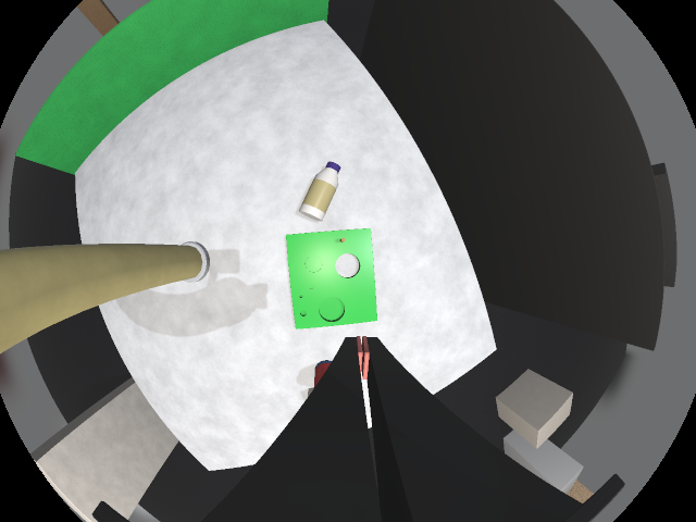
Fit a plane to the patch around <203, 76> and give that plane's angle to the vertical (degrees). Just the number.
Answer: 90
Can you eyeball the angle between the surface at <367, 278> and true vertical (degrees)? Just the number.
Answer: 90
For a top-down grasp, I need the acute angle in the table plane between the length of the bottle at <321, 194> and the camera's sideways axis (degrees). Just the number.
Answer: 67
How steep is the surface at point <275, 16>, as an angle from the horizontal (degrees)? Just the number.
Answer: 90
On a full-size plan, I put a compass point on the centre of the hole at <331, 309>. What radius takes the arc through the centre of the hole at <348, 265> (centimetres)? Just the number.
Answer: 9.5
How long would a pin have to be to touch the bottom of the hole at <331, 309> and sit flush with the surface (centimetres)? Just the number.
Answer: 1.6
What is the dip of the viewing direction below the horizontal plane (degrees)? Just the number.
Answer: 83
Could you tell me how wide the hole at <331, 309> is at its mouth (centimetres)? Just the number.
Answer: 5.4
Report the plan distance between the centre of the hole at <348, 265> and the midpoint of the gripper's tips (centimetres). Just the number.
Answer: 4.3
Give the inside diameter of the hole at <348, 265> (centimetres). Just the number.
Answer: 5.0
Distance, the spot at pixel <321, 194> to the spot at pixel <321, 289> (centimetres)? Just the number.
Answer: 18.8
